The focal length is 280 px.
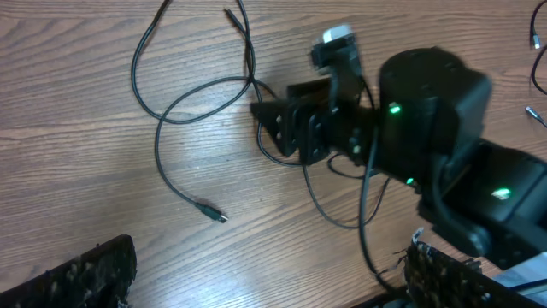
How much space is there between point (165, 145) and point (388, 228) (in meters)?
0.398

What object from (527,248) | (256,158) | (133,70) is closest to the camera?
(527,248)

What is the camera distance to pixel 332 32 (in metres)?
0.261

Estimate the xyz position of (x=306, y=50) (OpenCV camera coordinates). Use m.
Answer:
(0.050, -0.163, 0.434)

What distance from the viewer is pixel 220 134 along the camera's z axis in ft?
1.295

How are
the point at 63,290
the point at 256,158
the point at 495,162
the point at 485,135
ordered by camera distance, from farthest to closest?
1. the point at 485,135
2. the point at 256,158
3. the point at 495,162
4. the point at 63,290

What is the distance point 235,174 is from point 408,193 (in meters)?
0.321

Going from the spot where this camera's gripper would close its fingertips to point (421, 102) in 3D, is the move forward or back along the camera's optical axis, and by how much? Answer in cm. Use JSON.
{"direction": "forward", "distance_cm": 9.0}

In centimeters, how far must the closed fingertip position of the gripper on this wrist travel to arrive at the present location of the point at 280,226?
34.2

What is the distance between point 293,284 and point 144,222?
0.244m

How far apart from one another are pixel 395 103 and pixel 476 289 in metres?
0.156

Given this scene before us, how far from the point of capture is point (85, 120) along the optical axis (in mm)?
341

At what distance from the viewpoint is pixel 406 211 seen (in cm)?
50.7

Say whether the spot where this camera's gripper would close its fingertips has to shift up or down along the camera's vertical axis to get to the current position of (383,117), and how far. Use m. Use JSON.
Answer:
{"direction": "up", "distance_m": 0.063}

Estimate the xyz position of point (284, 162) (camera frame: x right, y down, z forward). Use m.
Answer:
(0.015, 0.013, 0.427)

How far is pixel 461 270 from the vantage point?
0.071 meters

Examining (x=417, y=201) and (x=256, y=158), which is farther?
(x=417, y=201)

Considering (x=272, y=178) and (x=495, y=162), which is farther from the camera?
(x=272, y=178)

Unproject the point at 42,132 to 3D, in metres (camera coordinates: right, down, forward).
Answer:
(-0.276, -0.026, 0.327)

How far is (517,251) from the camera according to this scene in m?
0.193

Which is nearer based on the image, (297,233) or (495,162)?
(495,162)

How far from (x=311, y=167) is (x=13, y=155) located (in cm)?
38.2

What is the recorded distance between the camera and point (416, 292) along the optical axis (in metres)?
0.090

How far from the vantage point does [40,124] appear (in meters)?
0.326

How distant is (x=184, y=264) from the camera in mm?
383

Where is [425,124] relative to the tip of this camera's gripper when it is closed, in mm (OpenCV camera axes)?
(108, -55, 101)

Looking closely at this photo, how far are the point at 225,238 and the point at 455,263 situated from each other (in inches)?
14.16
